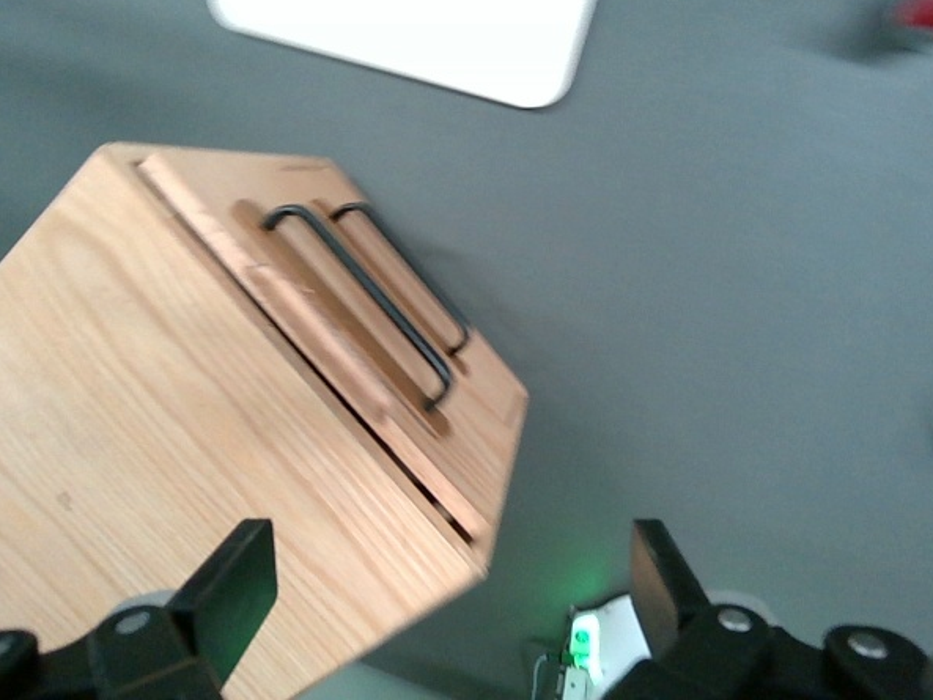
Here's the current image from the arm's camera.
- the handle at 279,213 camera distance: 409 mm.
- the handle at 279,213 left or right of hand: Left.
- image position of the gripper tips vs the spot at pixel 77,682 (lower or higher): Higher.
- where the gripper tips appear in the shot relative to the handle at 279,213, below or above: Below.
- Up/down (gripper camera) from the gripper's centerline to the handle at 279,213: Up.
